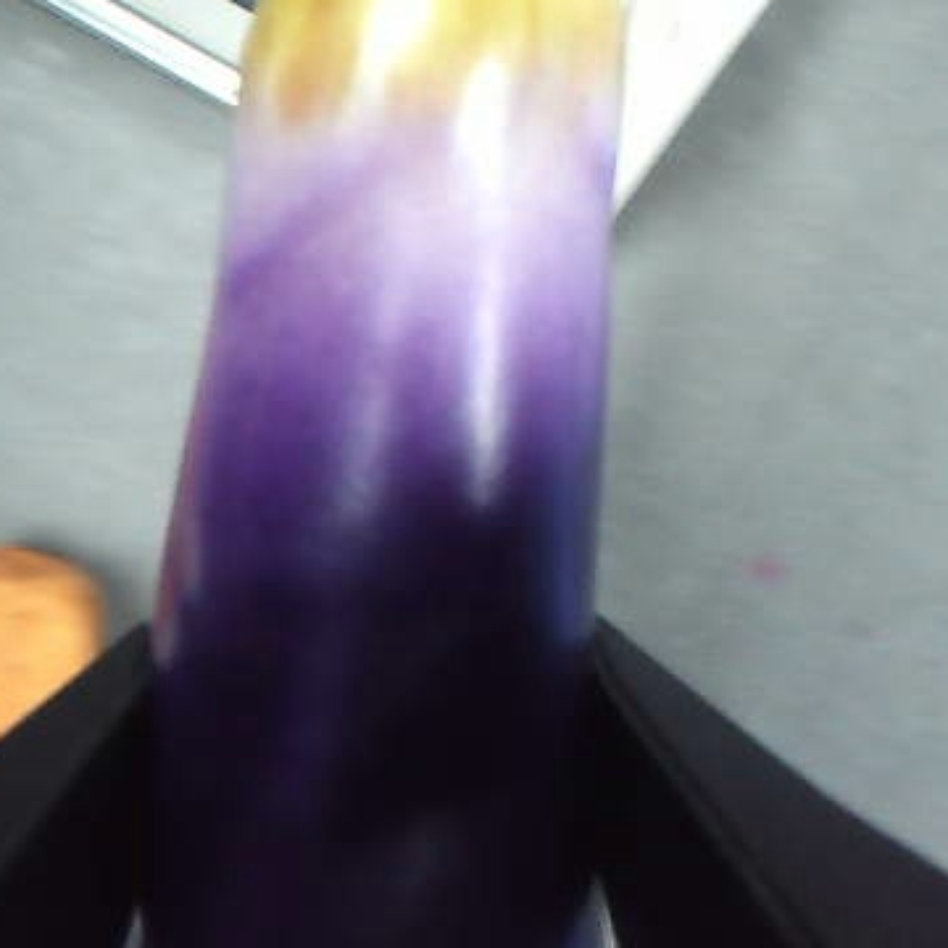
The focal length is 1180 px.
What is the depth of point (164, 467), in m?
0.410
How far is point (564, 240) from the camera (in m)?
0.094
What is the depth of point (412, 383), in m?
0.089
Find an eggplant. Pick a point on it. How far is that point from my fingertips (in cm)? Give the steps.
Where the fingertips would meet: at (372, 660), depth ~ 12.3 cm
Eggplant: at (375, 617), depth ~ 8.7 cm
Ahead = object depth - fingertip depth = 8.7 - 12.3 = -3.6 cm
Right of the fingertips ~ 0.0 cm
Down from the fingertips ~ -1.2 cm
Straight-line distance = sqrt(ahead**2 + right**2 + down**2) = sqrt((-3.6)**2 + 0.0**2 + (-1.2)**2) = 3.8 cm
